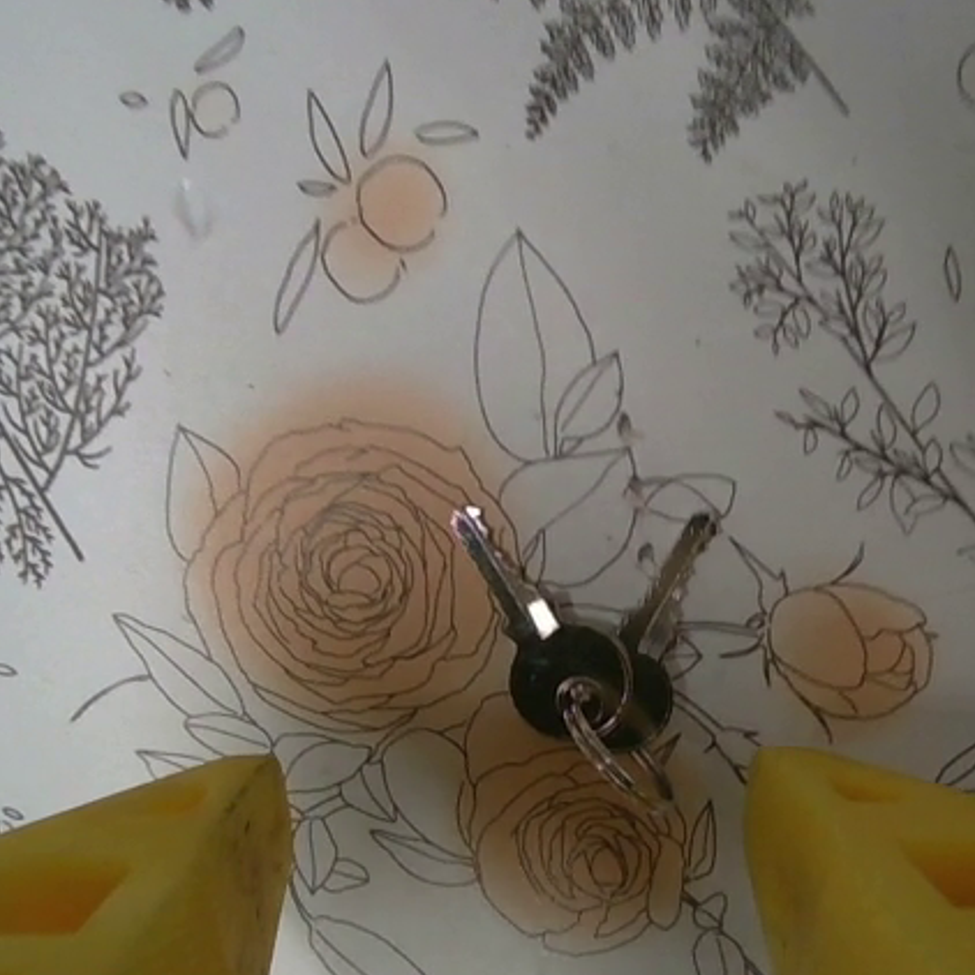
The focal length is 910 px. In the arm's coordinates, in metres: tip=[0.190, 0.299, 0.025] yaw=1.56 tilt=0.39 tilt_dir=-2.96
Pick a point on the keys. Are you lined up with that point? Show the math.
Keys: pixel (557, 680)
Where the gripper would land: (524, 743)
Error right in the image ≈ 0.005 m
Error up in the image ≈ 0.008 m
Image right, in the arm's axes = (cos(yaw), sin(yaw)) = (cos(1.56), sin(1.56)) = (0.011, 1.000)
Image up, in the arm's axes = (-sin(yaw), cos(yaw)) = (-1.000, 0.011)
Move = error right × image right + error up × image up = 0.005 × (0.011, 1.000) + 0.008 × (-1.000, 0.011) = (-0.008, 0.005) m
Target = tip + move = (0.190, 0.299) + (-0.008, 0.005) = (0.182, 0.304) m
Distance to move = √((-0.008)² + 0.005²) = 0.009 m
Lined up (within 0.02 m)? 0.009 < 0.02, so yes
